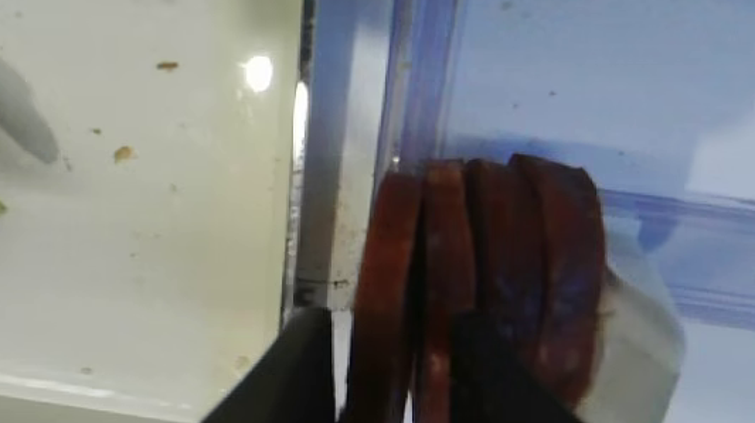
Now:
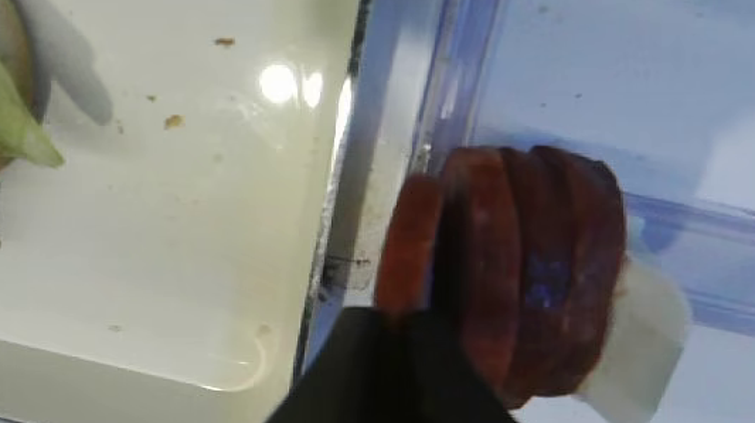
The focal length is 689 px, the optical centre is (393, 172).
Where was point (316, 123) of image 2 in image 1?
[275, 144]
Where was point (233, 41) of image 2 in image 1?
[176, 64]
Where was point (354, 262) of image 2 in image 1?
[332, 283]
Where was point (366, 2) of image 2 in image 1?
[308, 15]
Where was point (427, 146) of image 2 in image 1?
[395, 158]
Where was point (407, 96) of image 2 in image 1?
[369, 108]
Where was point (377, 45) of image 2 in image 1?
[332, 57]
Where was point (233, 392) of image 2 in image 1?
out of view
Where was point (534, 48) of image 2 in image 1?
[500, 47]
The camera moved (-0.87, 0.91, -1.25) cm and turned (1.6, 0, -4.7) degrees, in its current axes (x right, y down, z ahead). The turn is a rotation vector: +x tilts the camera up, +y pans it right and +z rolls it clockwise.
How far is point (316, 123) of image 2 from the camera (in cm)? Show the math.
Match in image 1: (275, 144)
Lens distortion: small
Without the rotation = (275, 144) rotated by (-1.6, 0, 4.7) degrees = (277, 154)
Shift in x = 277 - 316 = -39 px
Pixels from centre = 277 - 393 = -116 px
Depth = (focal length × move right - pixels from centre × move ahead) / shift = (689 × (-0.87) - (-116) × (-1.25)) / (-39) = (-599.43 - 145) / (-39) = -744.43 / (-39) = 19.1 cm
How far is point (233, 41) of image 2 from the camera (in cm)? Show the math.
Match in image 1: (176, 64)
Lens distortion: small
Without the rotation = (176, 64) rotated by (-1.6, 0, 4.7) degrees = (186, 66)
Shift in x = 186 - 233 = -47 px
Pixels from centre = 186 - 393 = -207 px
Depth = (focal length × move right - pixels from centre × move ahead) / shift = (689 × (-0.87) - (-207) × (-1.25)) / (-47) = (-599.43 - 258.75) / (-47) = -858.18 / (-47) = 18.3 cm
